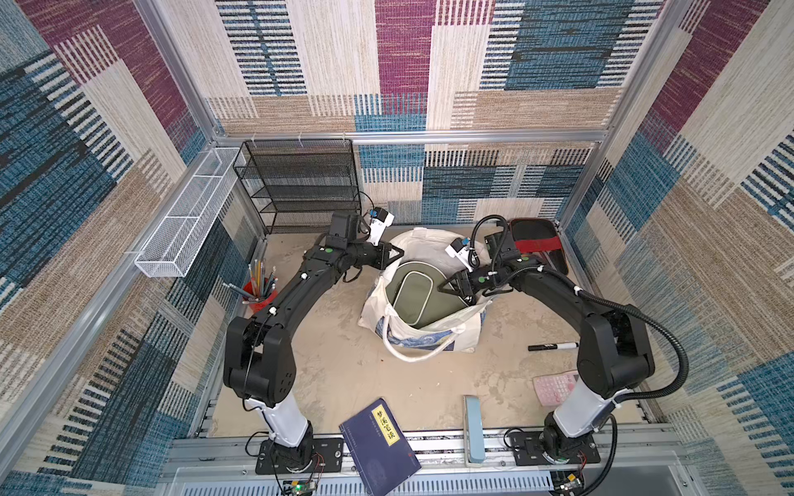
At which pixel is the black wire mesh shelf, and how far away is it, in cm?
(312, 181), 111.7 cm
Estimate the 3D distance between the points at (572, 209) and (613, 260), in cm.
27.5
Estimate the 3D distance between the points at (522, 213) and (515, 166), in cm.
22.9
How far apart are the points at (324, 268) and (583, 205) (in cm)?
98.5
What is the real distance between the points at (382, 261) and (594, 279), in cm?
79.2
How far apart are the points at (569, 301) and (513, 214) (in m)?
0.756
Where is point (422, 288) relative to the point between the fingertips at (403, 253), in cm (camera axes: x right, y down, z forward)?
4.9, 9.4, -0.3
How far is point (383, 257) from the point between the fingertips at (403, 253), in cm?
10.8
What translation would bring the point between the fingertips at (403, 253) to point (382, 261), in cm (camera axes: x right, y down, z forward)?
-5.1, 1.9, -9.5
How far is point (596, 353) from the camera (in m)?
0.480
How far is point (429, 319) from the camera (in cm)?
82.5
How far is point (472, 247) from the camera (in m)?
0.798
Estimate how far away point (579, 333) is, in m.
0.529
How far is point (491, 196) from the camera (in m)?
1.177
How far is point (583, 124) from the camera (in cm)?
95.6
